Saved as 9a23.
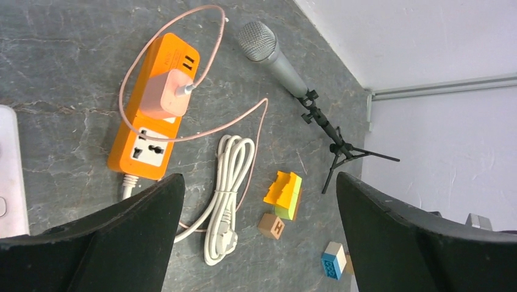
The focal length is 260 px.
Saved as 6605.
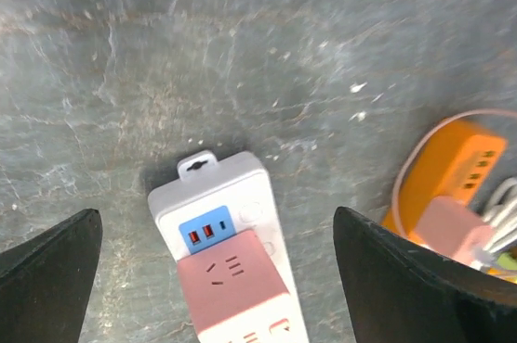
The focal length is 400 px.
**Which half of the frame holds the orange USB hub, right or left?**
right

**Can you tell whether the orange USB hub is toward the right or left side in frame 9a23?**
left

